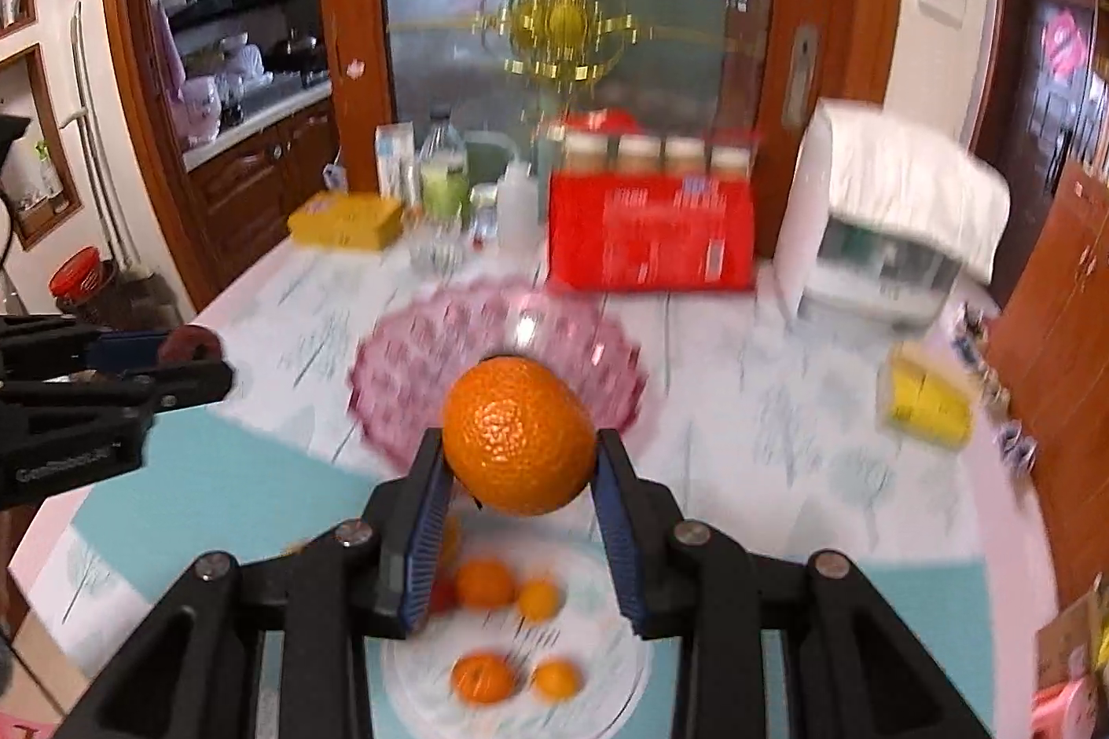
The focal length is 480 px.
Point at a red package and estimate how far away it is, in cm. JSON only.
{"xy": [626, 234], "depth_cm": 58.4}
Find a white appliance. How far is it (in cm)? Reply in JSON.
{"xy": [892, 206], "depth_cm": 40.5}
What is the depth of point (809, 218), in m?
0.50
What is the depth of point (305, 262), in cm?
71.0
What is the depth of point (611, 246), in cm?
59.0
